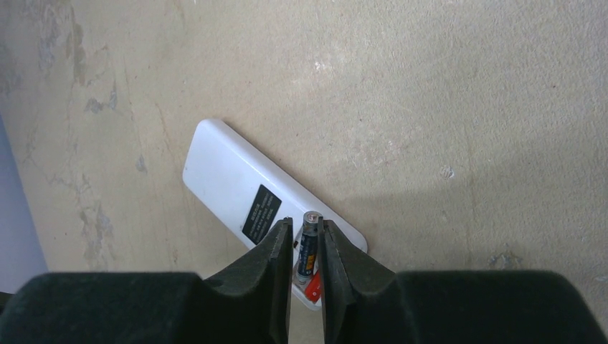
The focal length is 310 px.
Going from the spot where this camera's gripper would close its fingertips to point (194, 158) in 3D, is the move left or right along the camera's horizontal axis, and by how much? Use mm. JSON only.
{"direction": "left", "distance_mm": 75}

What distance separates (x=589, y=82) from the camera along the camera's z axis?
0.362 ft

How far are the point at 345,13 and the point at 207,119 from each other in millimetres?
106

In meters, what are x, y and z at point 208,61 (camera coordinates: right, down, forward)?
(-0.070, -0.079, 0.213)

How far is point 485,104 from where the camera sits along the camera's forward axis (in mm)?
129

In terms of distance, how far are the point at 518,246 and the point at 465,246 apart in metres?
0.020

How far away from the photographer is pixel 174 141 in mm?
246

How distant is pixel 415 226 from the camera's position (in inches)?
5.98

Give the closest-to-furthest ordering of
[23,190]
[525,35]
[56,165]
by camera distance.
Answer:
1. [525,35]
2. [56,165]
3. [23,190]

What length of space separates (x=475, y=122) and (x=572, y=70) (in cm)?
3.6

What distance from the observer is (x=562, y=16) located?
11.2 cm

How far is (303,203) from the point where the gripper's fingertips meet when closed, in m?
0.021

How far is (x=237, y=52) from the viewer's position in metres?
0.197

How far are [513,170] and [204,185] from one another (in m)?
0.172

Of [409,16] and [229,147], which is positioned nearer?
[409,16]

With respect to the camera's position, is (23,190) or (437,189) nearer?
(437,189)

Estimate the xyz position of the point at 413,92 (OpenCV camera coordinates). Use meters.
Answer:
(0.048, -0.039, 0.144)

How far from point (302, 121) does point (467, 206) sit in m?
0.096

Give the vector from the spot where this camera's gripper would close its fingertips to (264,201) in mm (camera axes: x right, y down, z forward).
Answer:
(-24, -12, 30)

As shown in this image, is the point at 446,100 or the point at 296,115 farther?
the point at 296,115

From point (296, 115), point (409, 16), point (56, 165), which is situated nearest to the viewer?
point (409, 16)

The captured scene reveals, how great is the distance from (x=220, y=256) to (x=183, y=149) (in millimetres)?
87

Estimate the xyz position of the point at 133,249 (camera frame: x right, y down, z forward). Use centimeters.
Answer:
(-17.6, 7.2, 30.8)

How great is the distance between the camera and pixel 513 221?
0.129 meters

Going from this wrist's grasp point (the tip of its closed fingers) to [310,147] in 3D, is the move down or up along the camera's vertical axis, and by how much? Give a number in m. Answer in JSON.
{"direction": "up", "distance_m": 0.043}

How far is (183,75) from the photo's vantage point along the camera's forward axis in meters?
0.229

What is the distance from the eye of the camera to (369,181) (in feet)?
0.530
